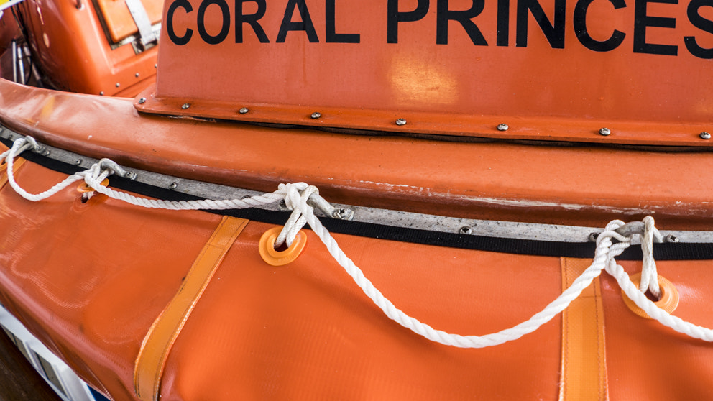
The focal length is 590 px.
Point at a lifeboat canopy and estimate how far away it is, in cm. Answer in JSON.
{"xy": [514, 8], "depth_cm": 77.1}
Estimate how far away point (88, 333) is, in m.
0.73
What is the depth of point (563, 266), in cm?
67.1
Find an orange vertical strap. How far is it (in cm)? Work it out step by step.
Pixel: (180, 311)
Edges: (136, 393), (231, 218)
Span in pixels = sqrt((231 - 136)**2 + (393 - 218)**2) = 199 px
Actual span ~ 23.5 cm
Depth = focal length * actual span / span in pixels = 590 * 23.5 / 199 = 69.7 cm
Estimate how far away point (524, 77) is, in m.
0.78
